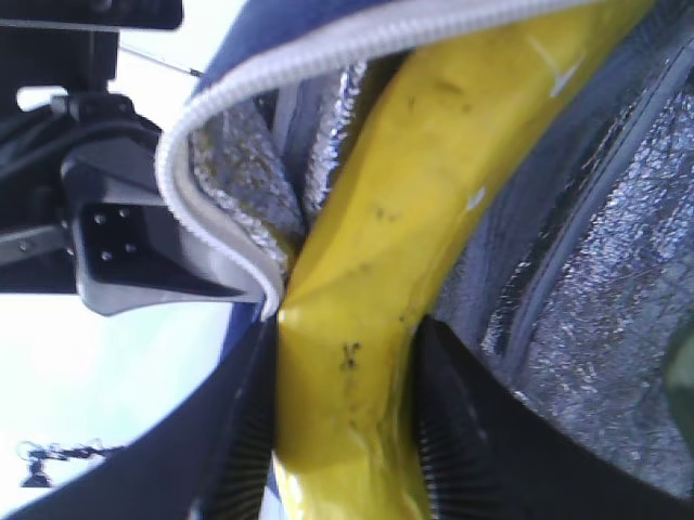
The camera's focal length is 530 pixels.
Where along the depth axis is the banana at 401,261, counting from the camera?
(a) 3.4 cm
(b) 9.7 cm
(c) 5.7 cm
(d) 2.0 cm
b

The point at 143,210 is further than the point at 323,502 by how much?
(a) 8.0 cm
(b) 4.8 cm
a

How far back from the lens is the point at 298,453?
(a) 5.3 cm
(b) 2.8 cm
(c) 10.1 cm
c

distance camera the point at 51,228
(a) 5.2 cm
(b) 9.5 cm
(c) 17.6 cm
c

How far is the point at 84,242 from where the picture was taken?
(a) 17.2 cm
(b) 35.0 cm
a

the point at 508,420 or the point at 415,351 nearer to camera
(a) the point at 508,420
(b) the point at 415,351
a

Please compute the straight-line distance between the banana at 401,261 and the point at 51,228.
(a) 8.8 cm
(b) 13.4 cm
b

